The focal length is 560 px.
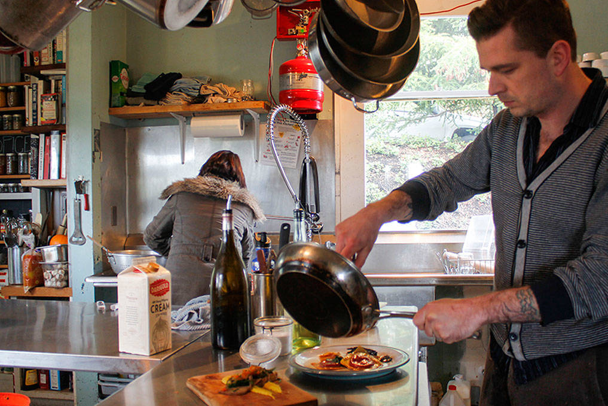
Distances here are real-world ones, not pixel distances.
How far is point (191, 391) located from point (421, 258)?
2.90 m

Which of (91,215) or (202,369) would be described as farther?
(91,215)

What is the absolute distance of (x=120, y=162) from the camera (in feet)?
13.7

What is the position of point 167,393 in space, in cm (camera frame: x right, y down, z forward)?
(-29, 41, 118)

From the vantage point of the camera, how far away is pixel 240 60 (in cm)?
413

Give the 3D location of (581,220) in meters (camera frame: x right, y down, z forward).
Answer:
(0.65, 0.04, 1.30)

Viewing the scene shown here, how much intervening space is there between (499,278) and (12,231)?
3.68 metres

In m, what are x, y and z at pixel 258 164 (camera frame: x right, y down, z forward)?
(-0.33, -0.28, 4.09)

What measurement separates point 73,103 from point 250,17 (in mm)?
1396

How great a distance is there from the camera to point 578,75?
1.38 m

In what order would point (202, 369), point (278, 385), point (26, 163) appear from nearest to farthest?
point (278, 385) → point (202, 369) → point (26, 163)

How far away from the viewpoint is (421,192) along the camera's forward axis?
65.9 inches

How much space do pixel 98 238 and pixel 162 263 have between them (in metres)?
0.58

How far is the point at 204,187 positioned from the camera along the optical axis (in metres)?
2.87

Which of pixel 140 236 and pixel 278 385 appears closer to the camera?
pixel 278 385

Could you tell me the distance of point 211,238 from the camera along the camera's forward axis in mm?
2874

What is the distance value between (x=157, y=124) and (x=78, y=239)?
1.08 m

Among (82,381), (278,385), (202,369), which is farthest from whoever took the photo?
(82,381)

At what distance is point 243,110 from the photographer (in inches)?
154

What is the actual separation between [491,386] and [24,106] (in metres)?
4.03

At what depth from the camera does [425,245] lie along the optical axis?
153 inches

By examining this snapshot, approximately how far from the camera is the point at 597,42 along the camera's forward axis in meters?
3.77

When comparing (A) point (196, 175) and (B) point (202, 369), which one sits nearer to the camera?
(B) point (202, 369)
